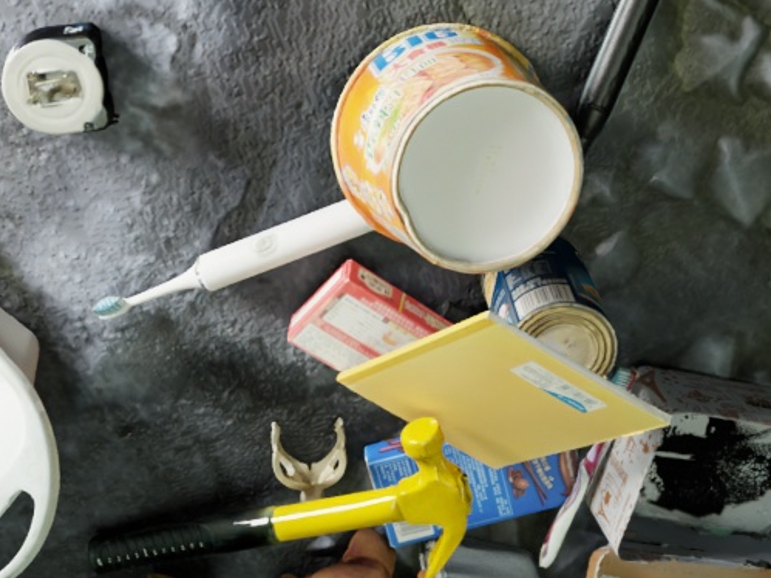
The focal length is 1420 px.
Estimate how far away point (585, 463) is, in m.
1.056
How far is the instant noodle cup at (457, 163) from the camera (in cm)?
88.7
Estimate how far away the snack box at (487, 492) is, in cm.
108.2
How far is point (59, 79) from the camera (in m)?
0.876
